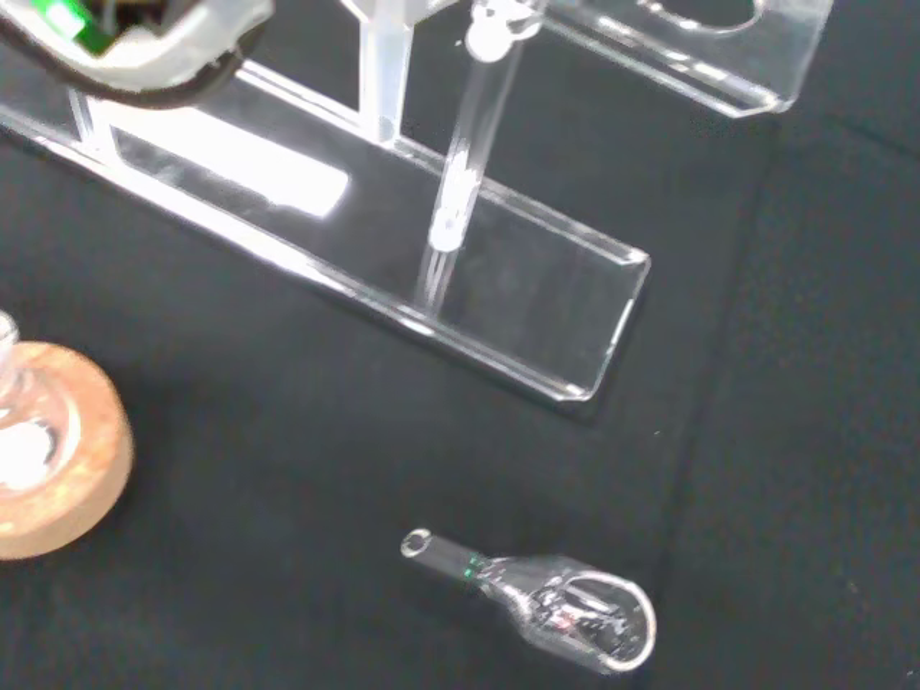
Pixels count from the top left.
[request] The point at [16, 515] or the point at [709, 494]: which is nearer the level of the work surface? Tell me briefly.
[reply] It's the point at [709, 494].
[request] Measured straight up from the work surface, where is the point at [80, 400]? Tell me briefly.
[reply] Its height is 0.030 metres.
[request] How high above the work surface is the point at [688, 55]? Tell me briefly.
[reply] It's 0.187 metres up.
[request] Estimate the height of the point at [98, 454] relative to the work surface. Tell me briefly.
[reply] Its height is 0.027 metres.
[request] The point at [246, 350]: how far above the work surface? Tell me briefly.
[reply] Its height is 0.000 metres.
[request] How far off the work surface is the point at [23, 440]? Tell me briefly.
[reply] It's 0.033 metres up.
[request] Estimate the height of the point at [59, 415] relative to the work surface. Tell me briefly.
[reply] Its height is 0.032 metres.
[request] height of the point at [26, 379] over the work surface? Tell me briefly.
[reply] Its height is 0.052 metres.
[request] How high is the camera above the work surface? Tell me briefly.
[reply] It's 0.364 metres up.
